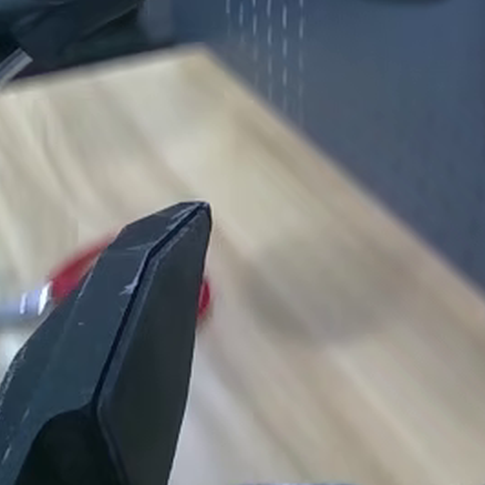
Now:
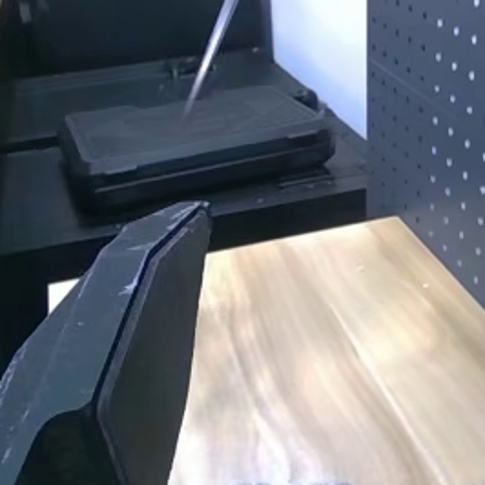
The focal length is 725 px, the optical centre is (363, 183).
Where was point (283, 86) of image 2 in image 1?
out of view
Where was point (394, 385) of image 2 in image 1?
[198, 176]
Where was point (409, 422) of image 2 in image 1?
[211, 200]
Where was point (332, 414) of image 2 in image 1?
[144, 200]
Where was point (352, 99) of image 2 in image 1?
out of view
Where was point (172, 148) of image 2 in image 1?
out of view
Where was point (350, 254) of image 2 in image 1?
[157, 79]
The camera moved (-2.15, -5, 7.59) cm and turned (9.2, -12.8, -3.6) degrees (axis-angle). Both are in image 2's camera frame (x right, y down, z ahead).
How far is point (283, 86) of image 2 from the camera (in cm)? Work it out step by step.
In image 1: out of view, so can't triangulate
Depth: about 126.4 cm
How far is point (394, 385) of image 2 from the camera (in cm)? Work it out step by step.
In image 1: (198, 176)
Lens distortion: small
Without the rotation = (198, 176) rotated by (-9.2, 12.8, 3.6) degrees = (359, 287)
Shift in y = 287 - 385 = -98 px
Pixels from centre = 287 - 183 = 104 px
Depth = (focal length * move down - pixels from centre * move ahead) / shift = (725 * (-5) - 104 * 7.59) / (-98) = (-3625 - 789.36) / (-98) = -4414.36 / (-98) = 45.0 cm
